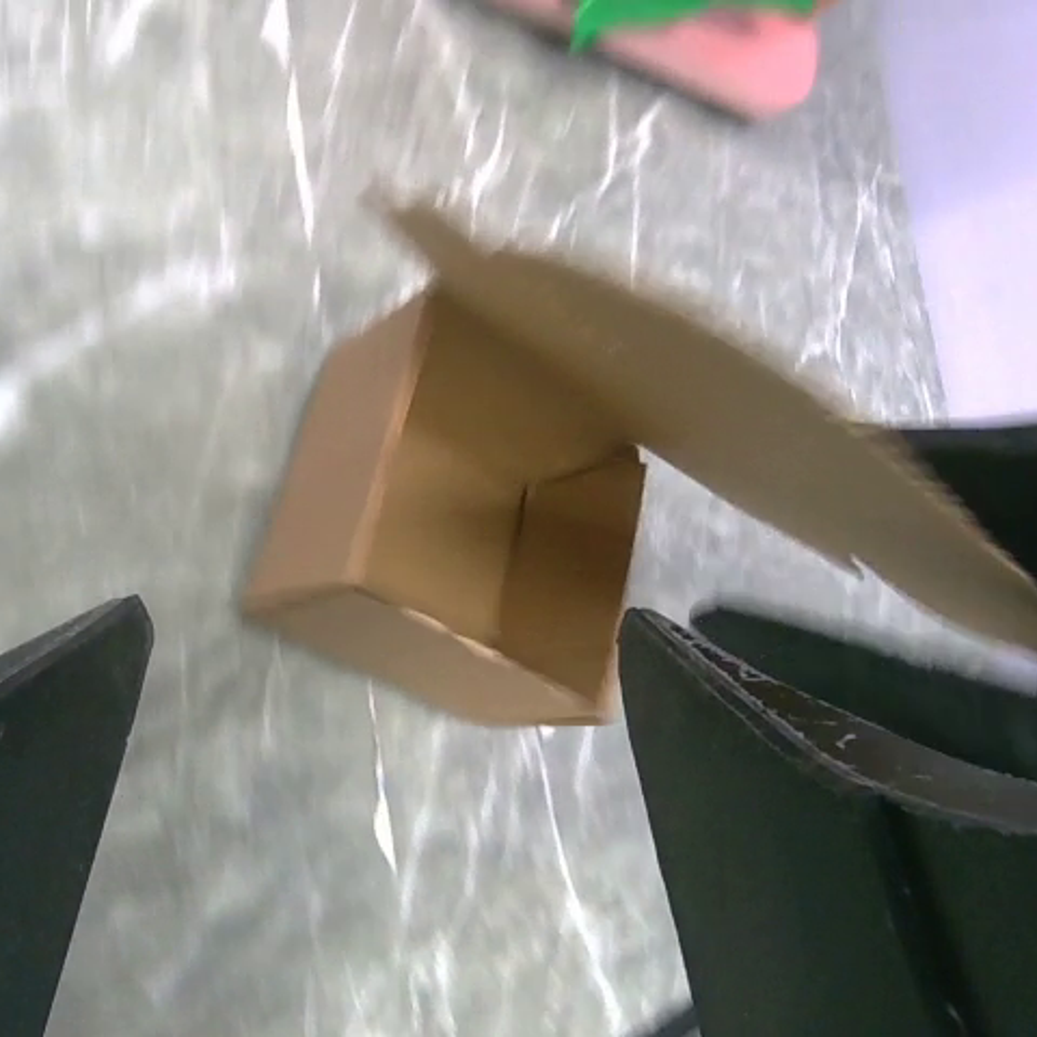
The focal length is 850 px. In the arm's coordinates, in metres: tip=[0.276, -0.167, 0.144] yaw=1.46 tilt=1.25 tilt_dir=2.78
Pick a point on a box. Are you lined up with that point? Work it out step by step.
Box: at (446, 551)
Going straight down, the gripper lands at: (125, 679)
Gap right in the image ≈ 0.116 m
Gap up in the image ≈ 0.057 m
Image right, in the arm's axes = (cos(yaw), sin(yaw)) = (cos(1.46), sin(1.46)) = (0.111, 0.994)
Image up, in the arm's axes = (-sin(yaw), cos(yaw)) = (-0.994, 0.111)
Move = gap right × image right + gap up × image up = 0.116 × (0.111, 0.994) + 0.057 × (-0.994, 0.111) = (-0.044, 0.122) m
Target = tip + move = (0.276, -0.167) + (-0.044, 0.122) = (0.232, -0.045) m
Length of the move = √((-0.044)² + 0.122²) = 0.130 m
Lined up (within 0.02 m)? 0.130 ≥ 0.02, so no
